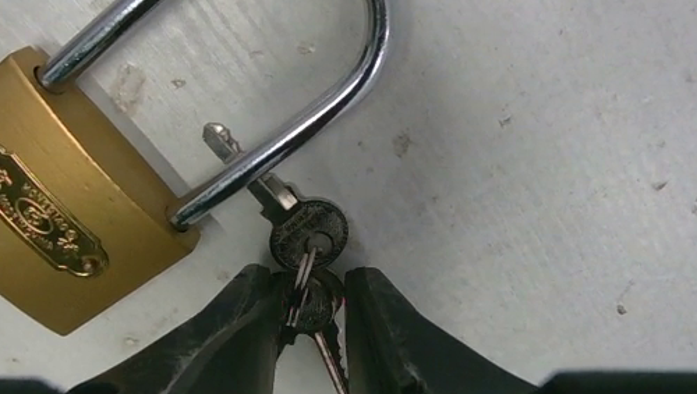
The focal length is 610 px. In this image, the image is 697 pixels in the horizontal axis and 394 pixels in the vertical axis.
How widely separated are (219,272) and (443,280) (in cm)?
5.7

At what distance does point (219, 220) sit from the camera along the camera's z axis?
0.484ft

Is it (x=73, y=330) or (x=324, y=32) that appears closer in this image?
(x=324, y=32)

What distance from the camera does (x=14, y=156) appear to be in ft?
0.42

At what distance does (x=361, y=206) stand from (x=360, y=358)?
41 mm

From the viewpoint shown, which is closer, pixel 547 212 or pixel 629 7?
pixel 629 7

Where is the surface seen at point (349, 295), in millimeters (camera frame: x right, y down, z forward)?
(0, 23, 142)

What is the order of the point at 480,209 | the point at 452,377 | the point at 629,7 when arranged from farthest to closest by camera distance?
the point at 480,209 → the point at 629,7 → the point at 452,377

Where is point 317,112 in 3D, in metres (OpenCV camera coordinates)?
(-0.007, -0.018, 0.130)

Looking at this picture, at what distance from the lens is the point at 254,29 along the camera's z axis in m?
0.13

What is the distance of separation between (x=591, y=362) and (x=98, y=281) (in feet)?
0.42

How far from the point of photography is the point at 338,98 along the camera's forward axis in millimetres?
128

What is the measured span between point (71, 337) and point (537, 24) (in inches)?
5.68

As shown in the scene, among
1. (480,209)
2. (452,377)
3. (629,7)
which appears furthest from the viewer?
(480,209)

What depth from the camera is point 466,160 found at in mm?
140

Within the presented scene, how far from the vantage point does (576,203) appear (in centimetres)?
14.4

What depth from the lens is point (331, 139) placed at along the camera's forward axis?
5.45 inches

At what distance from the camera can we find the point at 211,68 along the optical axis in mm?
132

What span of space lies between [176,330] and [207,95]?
59 millimetres

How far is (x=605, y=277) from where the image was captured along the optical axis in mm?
152

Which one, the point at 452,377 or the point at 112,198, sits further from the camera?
the point at 112,198

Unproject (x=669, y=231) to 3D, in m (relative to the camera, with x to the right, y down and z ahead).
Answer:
(0.076, 0.008, 0.146)
